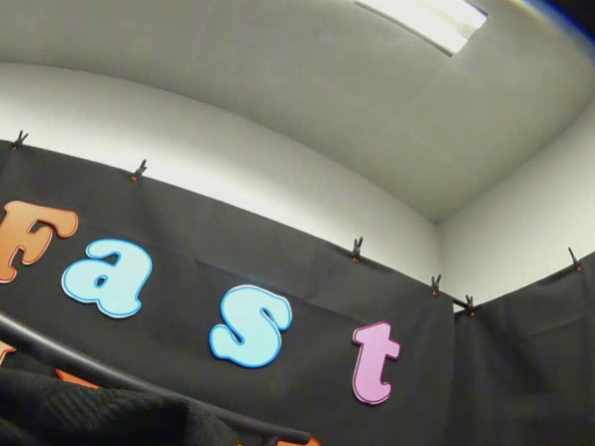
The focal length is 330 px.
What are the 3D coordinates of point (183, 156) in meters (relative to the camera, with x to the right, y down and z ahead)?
(-0.570, -0.416, 1.583)

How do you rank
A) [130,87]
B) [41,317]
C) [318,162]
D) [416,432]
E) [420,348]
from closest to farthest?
[41,317], [416,432], [420,348], [130,87], [318,162]

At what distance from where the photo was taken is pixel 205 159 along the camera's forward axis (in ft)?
5.323

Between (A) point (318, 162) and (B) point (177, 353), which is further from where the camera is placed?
(A) point (318, 162)

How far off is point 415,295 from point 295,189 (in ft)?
3.224

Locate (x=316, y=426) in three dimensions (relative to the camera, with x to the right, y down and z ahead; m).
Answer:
(0.087, 0.536, 0.631)

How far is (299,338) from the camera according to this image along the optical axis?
757mm

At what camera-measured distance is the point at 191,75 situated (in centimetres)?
176.0

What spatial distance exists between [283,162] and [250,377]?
4.818ft

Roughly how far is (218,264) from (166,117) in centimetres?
122.6

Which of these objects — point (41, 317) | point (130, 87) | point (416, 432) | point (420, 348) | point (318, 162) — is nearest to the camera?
point (41, 317)

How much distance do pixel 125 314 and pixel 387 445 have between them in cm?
81.0

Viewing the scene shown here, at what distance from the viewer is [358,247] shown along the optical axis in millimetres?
1060

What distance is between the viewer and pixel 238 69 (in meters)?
1.725

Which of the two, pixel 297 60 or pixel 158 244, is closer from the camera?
pixel 158 244

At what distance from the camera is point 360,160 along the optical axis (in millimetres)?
2225

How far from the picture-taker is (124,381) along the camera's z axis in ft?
0.514

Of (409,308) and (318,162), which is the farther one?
(318,162)

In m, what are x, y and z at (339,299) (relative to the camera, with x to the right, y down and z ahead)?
(0.127, 0.236, 0.880)

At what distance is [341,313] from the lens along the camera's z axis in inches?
33.49

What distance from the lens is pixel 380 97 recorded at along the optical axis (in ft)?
5.803

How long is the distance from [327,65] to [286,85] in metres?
0.309

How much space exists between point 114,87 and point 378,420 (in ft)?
6.832
